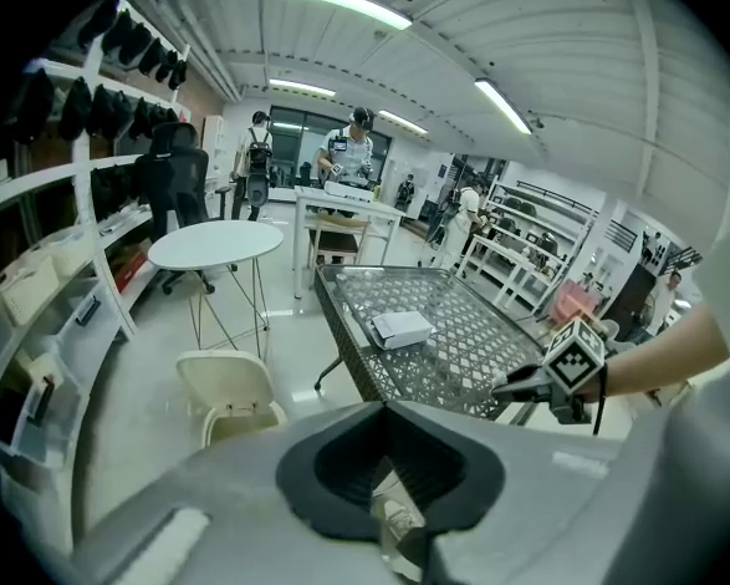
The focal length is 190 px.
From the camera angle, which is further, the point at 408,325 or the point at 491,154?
the point at 491,154

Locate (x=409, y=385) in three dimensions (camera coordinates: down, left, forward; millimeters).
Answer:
(166, -79, 306)

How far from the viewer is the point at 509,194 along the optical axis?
2.918m

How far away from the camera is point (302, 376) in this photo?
36.37 inches

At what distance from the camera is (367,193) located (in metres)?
1.333

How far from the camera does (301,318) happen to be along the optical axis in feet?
4.256

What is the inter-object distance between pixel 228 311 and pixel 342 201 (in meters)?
1.088

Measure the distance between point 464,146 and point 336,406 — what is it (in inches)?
223.61

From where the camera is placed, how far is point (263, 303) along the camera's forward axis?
1.327 m

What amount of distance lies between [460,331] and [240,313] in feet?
4.414

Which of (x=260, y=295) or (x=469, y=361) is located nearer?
(x=469, y=361)

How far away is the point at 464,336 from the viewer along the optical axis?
456mm

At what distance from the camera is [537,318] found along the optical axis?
91.24 inches

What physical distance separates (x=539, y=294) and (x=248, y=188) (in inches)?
198.61

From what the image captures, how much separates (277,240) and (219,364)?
497mm

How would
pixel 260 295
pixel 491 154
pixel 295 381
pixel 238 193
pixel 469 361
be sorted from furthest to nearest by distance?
1. pixel 491 154
2. pixel 238 193
3. pixel 260 295
4. pixel 295 381
5. pixel 469 361

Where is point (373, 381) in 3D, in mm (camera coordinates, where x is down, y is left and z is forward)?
(144, -13, 285)

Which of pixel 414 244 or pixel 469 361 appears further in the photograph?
pixel 414 244

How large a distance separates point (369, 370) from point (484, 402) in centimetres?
24.1

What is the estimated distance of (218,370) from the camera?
0.946 ft

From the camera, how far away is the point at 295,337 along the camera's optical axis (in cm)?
113.2

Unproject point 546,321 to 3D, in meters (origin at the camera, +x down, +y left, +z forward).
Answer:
(0.443, -3.015, 2.313)

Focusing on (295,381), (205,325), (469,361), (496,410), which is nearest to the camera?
(496,410)
